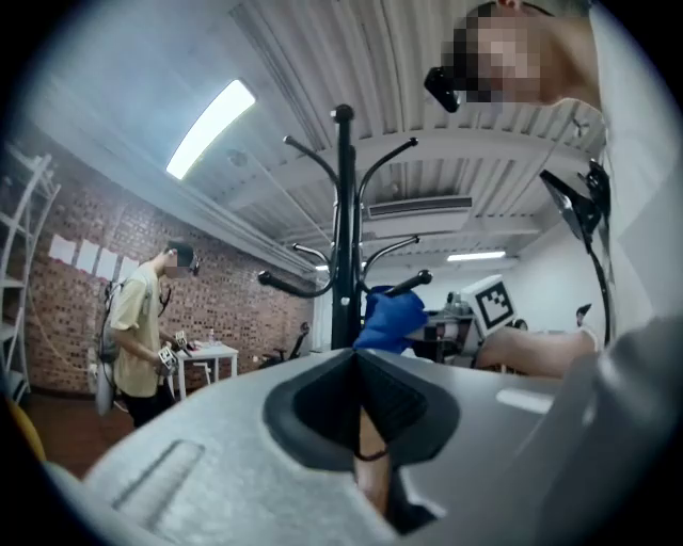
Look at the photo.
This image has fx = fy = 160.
Between the point at x=464, y=284 and the point at x=282, y=143, the lens is nearest to the point at x=282, y=143.
From the point at x=303, y=129 to the point at x=467, y=283 it is 4.35 m.
The distance between the lens and the point at x=449, y=233 is 2.31 m.
